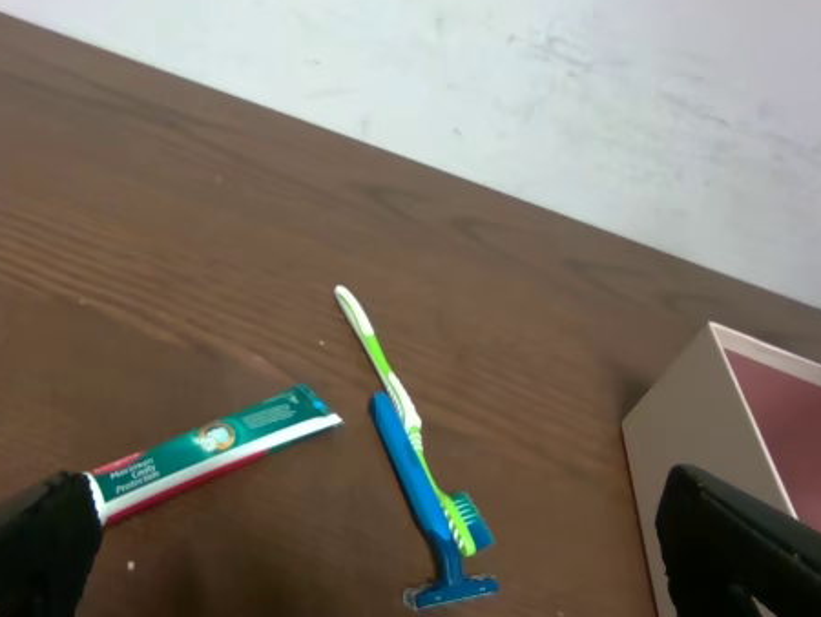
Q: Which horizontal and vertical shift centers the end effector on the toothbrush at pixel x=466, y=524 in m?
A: 0.05 m to the right, then 0.14 m down
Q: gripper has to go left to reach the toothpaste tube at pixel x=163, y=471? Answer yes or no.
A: yes
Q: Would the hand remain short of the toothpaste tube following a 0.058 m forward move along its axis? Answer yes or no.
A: yes
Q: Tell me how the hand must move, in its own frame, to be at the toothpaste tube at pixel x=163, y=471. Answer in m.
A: 0.08 m to the left, then 0.10 m down, then 0.11 m forward
